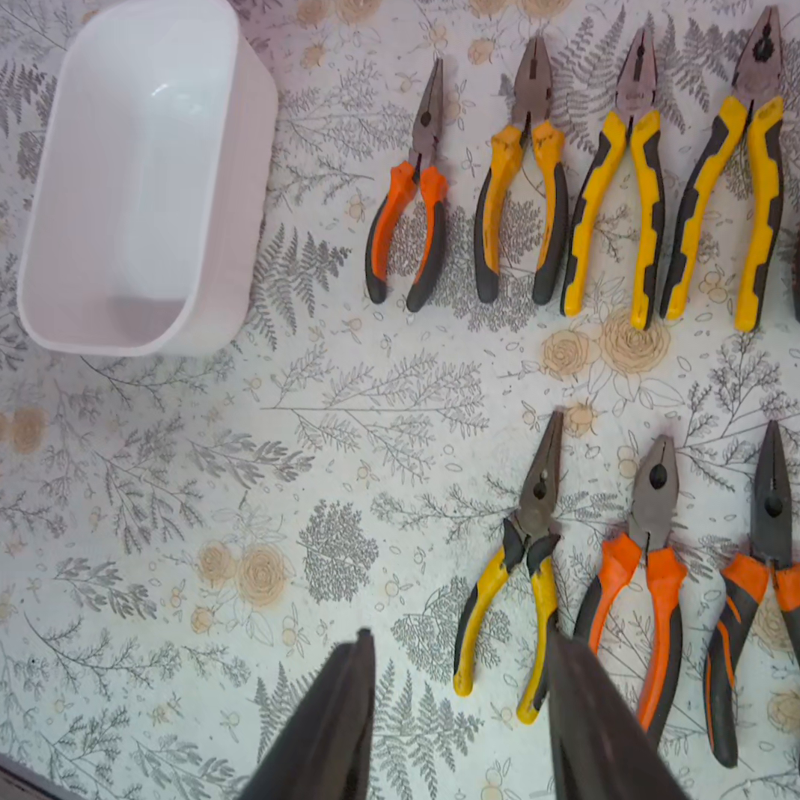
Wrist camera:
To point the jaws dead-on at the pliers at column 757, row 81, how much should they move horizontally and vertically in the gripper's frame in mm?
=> 172 millimeters to the right, 106 millimeters up.
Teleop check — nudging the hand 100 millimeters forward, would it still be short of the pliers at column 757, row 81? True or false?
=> True.
